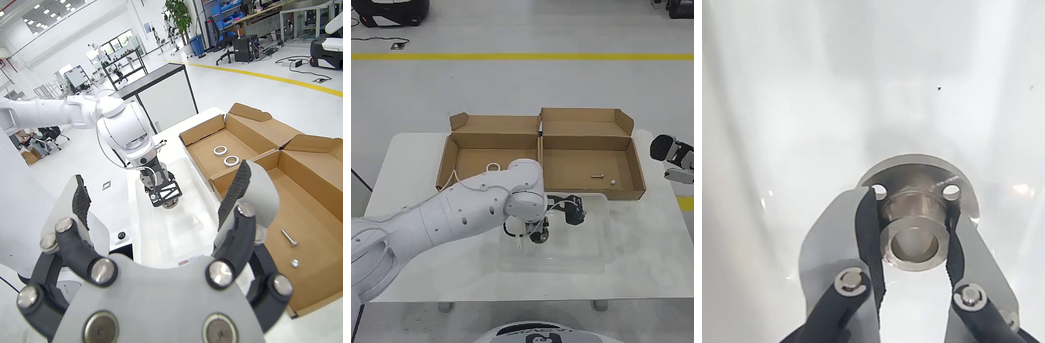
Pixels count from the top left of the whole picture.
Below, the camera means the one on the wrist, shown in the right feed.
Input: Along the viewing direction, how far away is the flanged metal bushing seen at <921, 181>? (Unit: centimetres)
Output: 12.6 centimetres.
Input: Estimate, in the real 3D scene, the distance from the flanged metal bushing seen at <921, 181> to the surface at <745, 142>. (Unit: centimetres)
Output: Around 10.3 centimetres.
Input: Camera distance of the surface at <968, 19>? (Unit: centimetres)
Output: It's roughly 13.9 centimetres from the lens.
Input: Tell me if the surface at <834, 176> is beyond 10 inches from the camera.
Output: No
